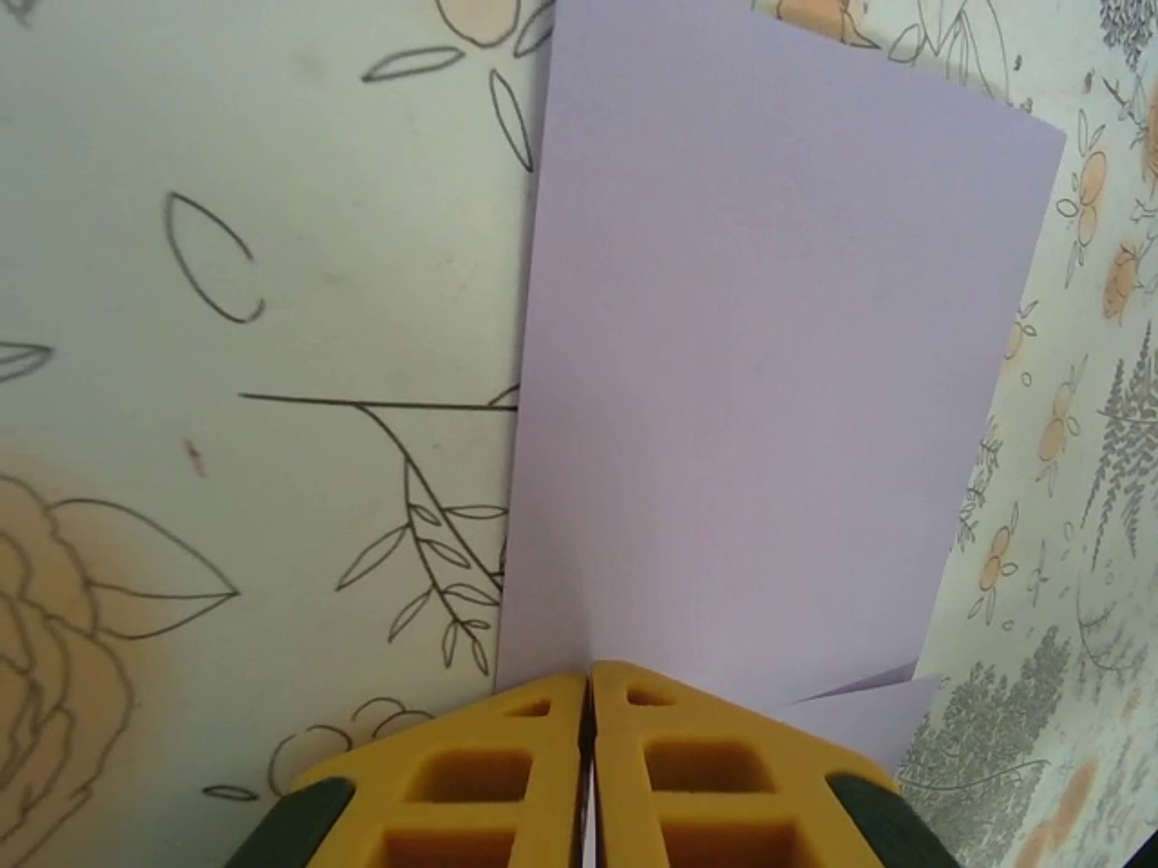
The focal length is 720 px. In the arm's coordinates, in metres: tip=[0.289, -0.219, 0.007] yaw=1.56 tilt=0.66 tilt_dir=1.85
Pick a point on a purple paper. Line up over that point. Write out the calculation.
Purple paper: at (786, 221)
Going straight down, the gripper lands at: (580, 695)
Offset right in the picture ≈ 0.033 m
Offset up in the picture ≈ 0.059 m
Picture right, in the arm's axes = (cos(yaw), sin(yaw)) = (cos(1.56), sin(1.56)) = (0.011, 1.000)
Picture up, in the arm's axes = (-sin(yaw), cos(yaw)) = (-1.000, 0.011)
Move = offset right · picture right + offset up · picture up = 0.033 · (0.011, 1.000) + 0.059 · (-1.000, 0.011) = (-0.059, 0.034) m
New position = tip + move = (0.289, -0.219) + (-0.059, 0.034) = (0.230, -0.185) m
Length of the move = √((-0.059)² + 0.034²) = 0.068 m
Lined up to begin with (within 0.02 m)? 0.068 ≥ 0.02, so no
